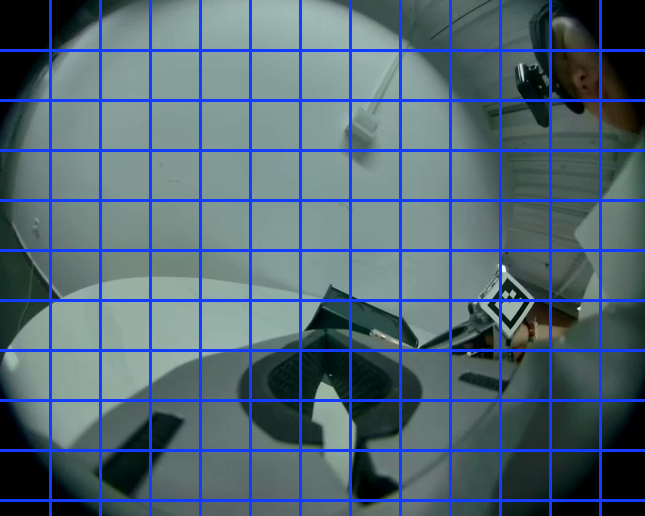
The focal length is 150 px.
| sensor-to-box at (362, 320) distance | 31.6 centimeters |
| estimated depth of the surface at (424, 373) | 5.1 centimeters |
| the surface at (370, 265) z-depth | 54.8 centimeters |
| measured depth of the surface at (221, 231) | 37.8 centimeters |
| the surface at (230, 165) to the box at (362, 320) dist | 51.8 centimeters |
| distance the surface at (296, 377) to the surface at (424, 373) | 6.6 centimeters |
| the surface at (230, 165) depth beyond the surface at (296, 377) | 26.7 centimeters |
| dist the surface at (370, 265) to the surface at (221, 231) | 50.2 centimeters |
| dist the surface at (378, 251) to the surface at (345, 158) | 33.8 centimeters |
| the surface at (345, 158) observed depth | 42.1 centimeters |
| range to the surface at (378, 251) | 54.3 centimeters |
